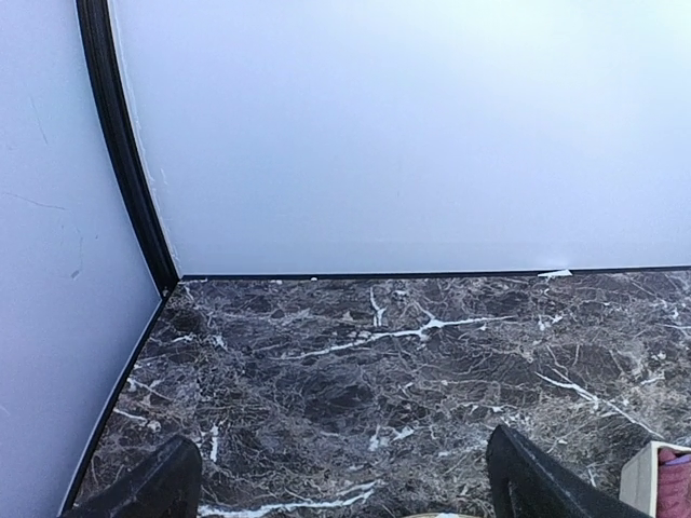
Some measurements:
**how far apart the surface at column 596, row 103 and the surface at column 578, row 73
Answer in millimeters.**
Straight line: 49mm.

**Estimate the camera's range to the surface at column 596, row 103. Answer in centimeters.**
Roughly 36.4cm.

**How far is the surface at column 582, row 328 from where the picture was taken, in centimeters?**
The surface at column 582, row 328 sits about 38.8cm away.

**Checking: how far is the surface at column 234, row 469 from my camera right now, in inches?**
That's 11.3in.

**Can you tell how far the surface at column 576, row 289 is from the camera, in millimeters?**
It's roughly 446mm from the lens.

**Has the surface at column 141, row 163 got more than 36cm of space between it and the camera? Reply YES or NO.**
YES

